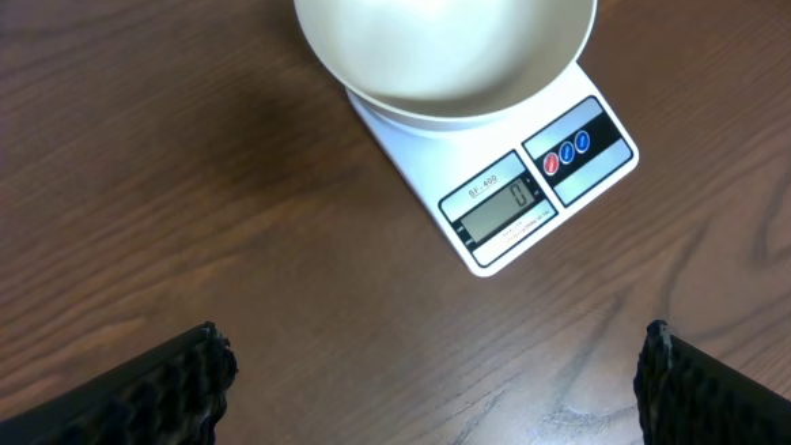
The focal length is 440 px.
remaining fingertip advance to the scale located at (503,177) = 21cm
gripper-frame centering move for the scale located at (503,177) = Right by 5cm / down by 5cm
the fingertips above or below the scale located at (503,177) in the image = Below
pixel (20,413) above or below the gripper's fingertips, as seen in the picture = Below
